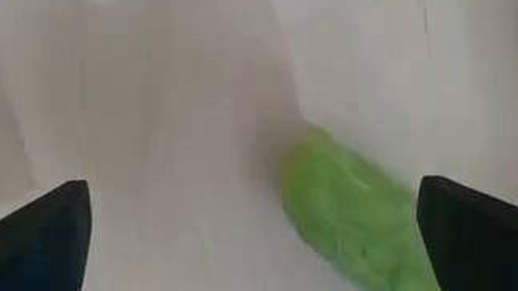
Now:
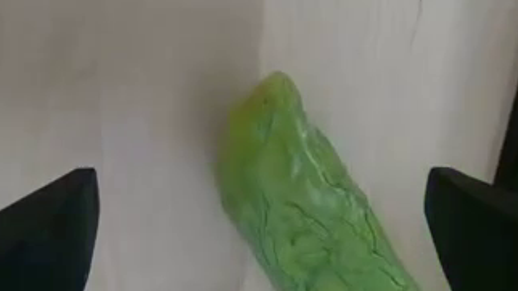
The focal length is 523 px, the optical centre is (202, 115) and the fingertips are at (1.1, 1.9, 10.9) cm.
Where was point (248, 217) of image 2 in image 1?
[323, 242]
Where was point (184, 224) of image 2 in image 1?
[276, 257]
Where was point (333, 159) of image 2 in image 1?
[382, 179]
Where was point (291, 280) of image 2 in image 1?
[376, 285]
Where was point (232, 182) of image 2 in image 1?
[301, 216]
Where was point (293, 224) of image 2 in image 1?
[359, 239]
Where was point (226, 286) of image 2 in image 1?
out of view
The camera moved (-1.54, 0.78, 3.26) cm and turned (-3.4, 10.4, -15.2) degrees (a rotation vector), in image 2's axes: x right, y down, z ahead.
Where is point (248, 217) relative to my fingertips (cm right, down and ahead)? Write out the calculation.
Match in image 1: (323, 242)
Lens distortion: small
Corrected for the turn = (323, 242) rotated by (3.4, -10.4, 15.2) degrees = (194, 222)
Shift in x = 194 - 248 = -54 px
Pixels from centre = 194 - 202 = -8 px
Depth = (focal length * move right - pixels from centre * move ahead) / shift = (523 * (-1.54) - (-8) * 3.26) / (-54) = (-805.42 - (-26.08)) / (-54) = -779.34 / (-54) = 14.4 cm
Right of the camera = (x - centre x) * depth / focal length = (248 - 202) * 14.4 / 523 = 1.3 cm
Down from the camera = (y - centre y) * depth / focal length = (217 - 115) * 14.4 / 523 = 2.8 cm
From the fingertips = (right, down, depth) - fingertips = (1.3, 2.8, 14.4) - (1.1, 1.9, 10.9) = (0.2, 0.9, 3.5) cm
Between the fingers? no
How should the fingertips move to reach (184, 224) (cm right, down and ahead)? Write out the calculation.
Match in image 1: (276, 257)
Lens distortion: small
Corrected for the turn = (276, 257) rotated by (3.4, -10.4, 15.2) degrees = (146, 226)
Shift in x = 146 - 184 = -38 px
Pixels from centre = 146 - 202 = -56 px
Depth = (focal length * move right - pixels from centre * move ahead) / shift = (523 * (-1.54) - (-56) * 3.26) / (-38) = (-805.42 - (-182.56)) / (-38) = -622.86 / (-38) = 16.4 cm
Right of the camera = (x - centre x) * depth / focal length = (184 - 202) * 16.4 / 523 = -0.6 cm
Down from the camera = (y - centre y) * depth / focal length = (224 - 115) * 16.4 / 523 = 3.4 cm
From the fingertips = (right, down, depth) - fingertips = (-0.6, 3.4, 16.4) - (1.1, 1.9, 10.9) = (-1.7, 1.5, 5.5) cm
Between the fingers? no
